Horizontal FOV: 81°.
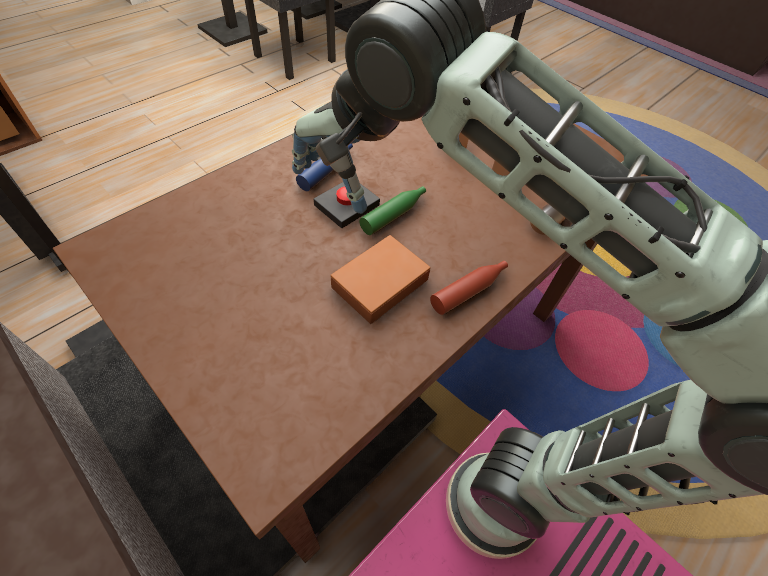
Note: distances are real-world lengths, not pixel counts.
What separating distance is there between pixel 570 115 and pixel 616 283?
12.7 centimetres

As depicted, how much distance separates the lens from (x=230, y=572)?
1293mm

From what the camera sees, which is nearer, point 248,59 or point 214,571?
point 214,571

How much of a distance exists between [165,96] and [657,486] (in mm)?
3158

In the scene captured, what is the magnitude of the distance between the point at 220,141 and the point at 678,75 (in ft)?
10.663

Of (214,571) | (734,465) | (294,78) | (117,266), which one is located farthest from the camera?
(294,78)

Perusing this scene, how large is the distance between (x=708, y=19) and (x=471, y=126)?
4.244m

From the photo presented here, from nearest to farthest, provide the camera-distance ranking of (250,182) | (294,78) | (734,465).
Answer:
(734,465), (250,182), (294,78)

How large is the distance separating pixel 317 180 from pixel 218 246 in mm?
305

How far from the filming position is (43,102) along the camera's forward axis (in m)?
2.685

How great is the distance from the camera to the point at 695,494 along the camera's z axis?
44.2 cm

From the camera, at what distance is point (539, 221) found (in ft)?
1.113

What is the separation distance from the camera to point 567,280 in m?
1.709

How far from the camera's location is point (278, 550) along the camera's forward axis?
4.371 ft

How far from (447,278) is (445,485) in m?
0.445

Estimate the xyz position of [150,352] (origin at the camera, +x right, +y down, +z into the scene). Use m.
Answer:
(-0.459, 0.127, 0.890)

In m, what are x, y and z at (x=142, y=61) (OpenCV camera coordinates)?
(-1.608, -1.508, 3.016)

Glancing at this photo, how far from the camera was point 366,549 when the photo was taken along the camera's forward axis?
1407mm

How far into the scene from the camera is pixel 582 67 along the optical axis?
3.303 m

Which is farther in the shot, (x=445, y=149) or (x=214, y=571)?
(x=214, y=571)

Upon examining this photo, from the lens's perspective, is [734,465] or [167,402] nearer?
[734,465]

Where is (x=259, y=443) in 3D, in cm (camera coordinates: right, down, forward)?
(-21.9, 27.4, 79.8)

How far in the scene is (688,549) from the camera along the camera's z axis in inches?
57.40
